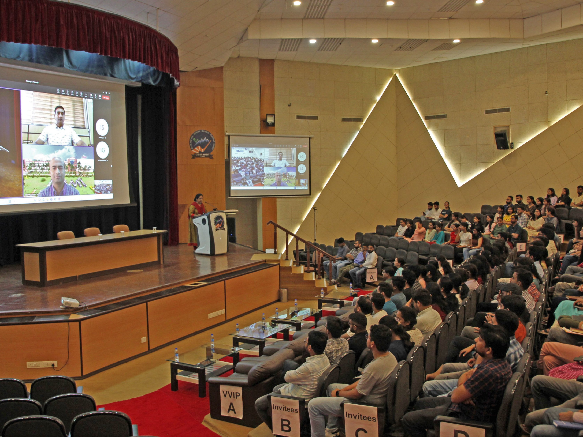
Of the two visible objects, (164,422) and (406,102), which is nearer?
(164,422)

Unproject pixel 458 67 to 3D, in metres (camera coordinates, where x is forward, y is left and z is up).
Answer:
(12.79, -4.23, 3.84)

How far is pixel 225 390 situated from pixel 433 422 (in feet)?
5.86

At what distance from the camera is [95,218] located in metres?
9.83

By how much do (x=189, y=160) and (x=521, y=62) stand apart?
26.5ft

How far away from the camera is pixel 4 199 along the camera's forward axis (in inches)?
269

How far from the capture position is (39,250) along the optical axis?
621 cm

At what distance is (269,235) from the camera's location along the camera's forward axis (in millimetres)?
12427

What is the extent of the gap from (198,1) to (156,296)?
4.30 metres

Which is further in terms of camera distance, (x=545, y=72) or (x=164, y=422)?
(x=545, y=72)

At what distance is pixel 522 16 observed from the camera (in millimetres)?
10406

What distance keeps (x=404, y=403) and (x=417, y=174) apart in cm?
1100

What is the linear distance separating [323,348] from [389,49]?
9.64 m

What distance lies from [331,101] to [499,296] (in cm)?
998

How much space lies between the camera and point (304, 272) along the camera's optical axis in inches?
358

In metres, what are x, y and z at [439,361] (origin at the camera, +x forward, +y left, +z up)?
(4.00, -1.17, -1.13)

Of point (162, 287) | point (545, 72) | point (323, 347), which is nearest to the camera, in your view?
point (323, 347)

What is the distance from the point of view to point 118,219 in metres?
10.2

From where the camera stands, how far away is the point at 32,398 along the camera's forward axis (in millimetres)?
3399

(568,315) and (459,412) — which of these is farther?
(568,315)

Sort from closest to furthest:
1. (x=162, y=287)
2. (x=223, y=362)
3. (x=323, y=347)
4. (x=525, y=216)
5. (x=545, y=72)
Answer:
(x=323, y=347) < (x=223, y=362) < (x=162, y=287) < (x=525, y=216) < (x=545, y=72)

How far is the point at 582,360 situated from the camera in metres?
3.31

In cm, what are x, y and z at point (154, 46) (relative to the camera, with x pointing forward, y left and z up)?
(755, 208, 261)
